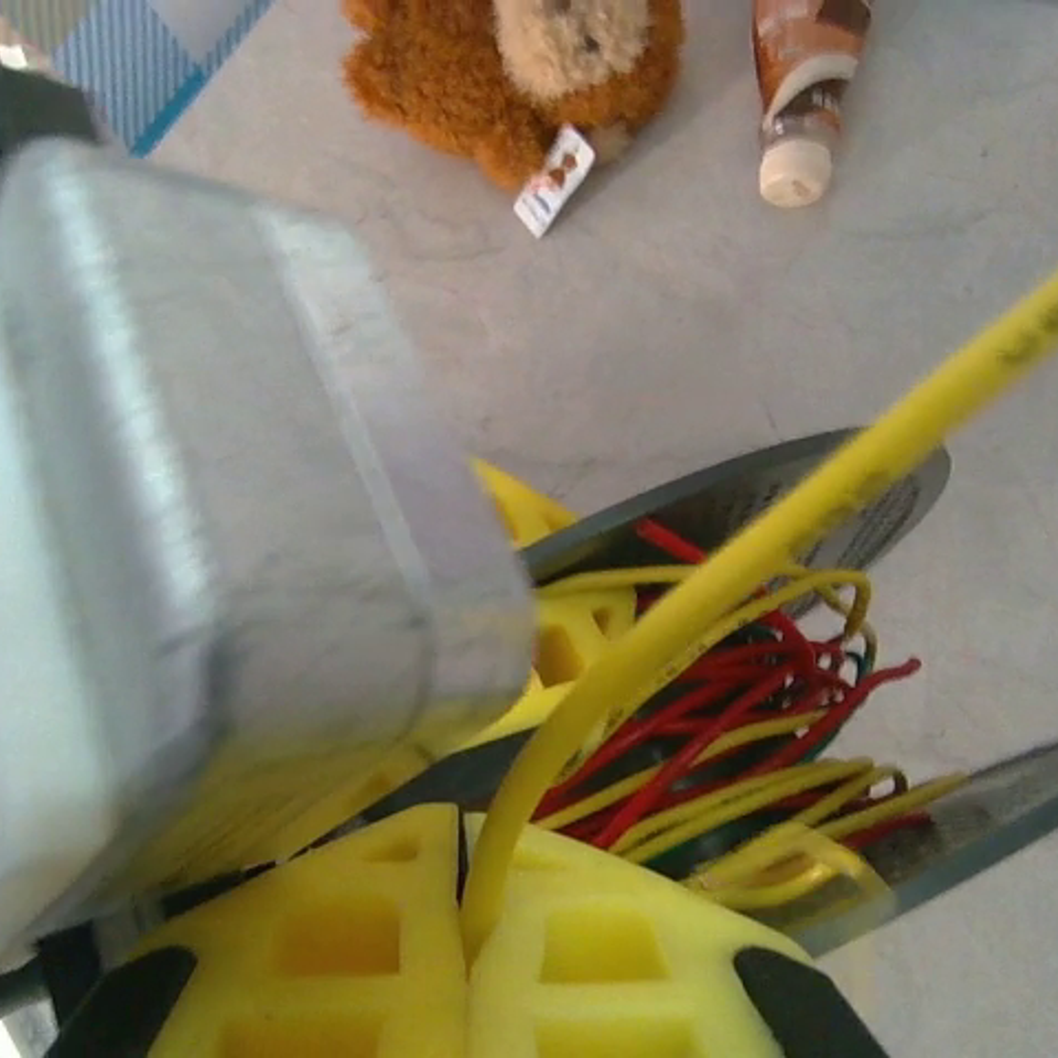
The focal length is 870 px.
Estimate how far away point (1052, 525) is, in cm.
34.6
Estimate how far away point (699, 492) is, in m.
0.137
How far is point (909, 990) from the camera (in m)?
0.313
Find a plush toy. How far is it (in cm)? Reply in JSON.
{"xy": [483, 78], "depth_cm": 46.1}
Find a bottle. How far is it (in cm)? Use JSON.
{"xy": [805, 38], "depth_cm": 41.3}
